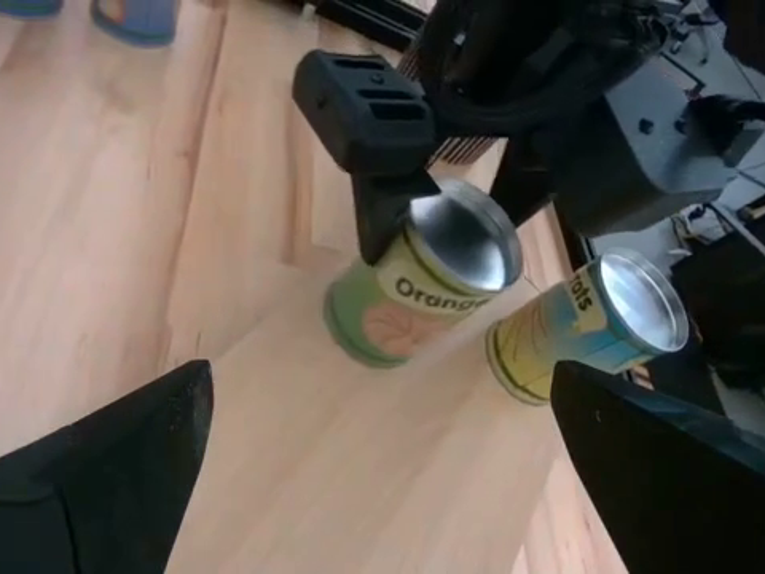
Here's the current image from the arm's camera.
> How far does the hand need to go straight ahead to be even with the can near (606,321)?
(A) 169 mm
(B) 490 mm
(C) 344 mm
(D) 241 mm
(A) 169 mm
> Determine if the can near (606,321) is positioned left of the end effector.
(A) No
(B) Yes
(A) No
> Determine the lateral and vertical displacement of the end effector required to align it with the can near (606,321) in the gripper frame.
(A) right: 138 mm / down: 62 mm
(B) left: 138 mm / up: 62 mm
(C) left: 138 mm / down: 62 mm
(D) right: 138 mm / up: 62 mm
(A) right: 138 mm / down: 62 mm
